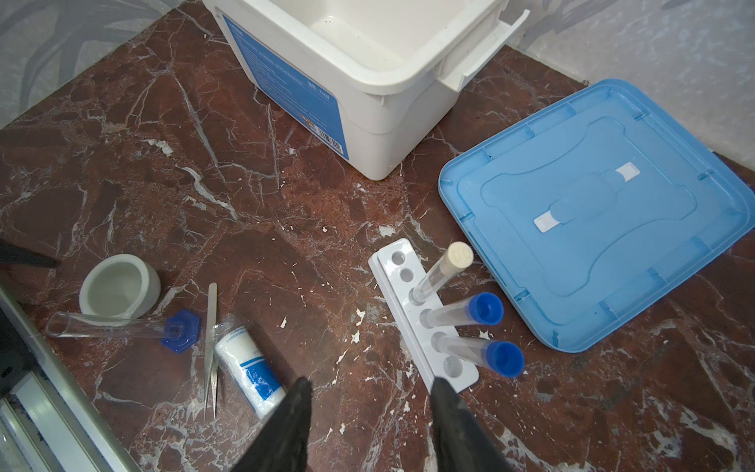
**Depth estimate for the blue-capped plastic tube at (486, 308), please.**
Approximately 0.145 m.

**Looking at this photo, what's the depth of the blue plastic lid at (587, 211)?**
Approximately 0.334 m.

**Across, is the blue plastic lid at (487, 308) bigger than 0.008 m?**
Yes.

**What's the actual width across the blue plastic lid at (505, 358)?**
Approximately 0.019 m.

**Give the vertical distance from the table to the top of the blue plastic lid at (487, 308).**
Approximately 0.166 m.

